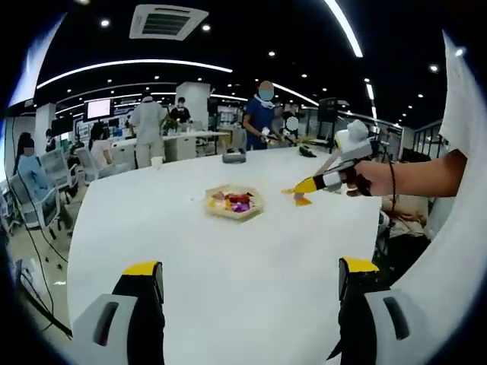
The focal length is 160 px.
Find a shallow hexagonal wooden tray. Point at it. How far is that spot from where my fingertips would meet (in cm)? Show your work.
Where the fingertips would meet: at (244, 248), depth ≈ 12.4 cm
Shallow hexagonal wooden tray: at (215, 209), depth ≈ 47.8 cm
Forward = object depth - fingertip depth = 47.8 - 12.4 = 35.4 cm
Right of the fingertips ≈ -9.4 cm
Down from the fingertips ≈ 1.8 cm
Straight-line distance = √(forward² + right² + down²) = √(35.4² + (-9.4)² + 1.8²) = 36.7 cm
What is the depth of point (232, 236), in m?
0.411
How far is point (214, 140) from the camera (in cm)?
404.0
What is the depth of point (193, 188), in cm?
66.7
